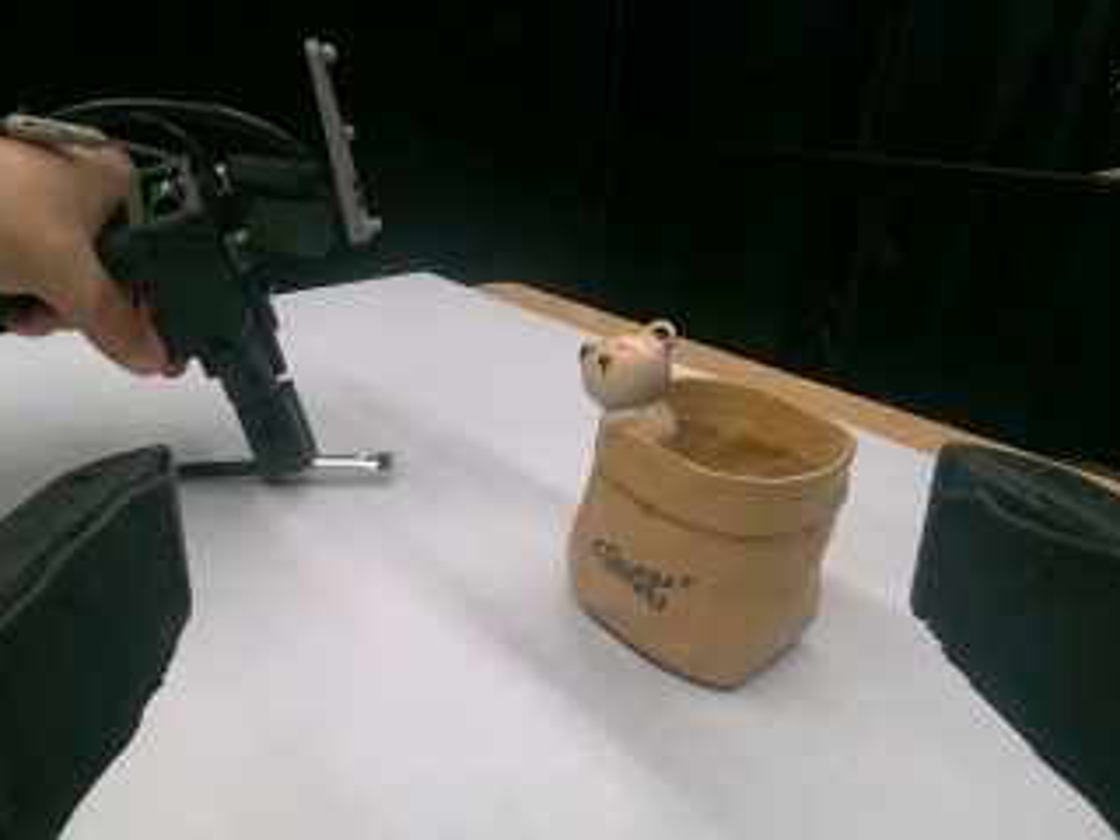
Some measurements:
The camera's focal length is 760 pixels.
Input: Give your best guess for how wide the pot is. Measure in centimeters.
Output: About 7.6 centimeters across.
Input: Looking at this photo, what's the depth of the pot in centimeters?
Output: The depth is 22.2 centimeters.
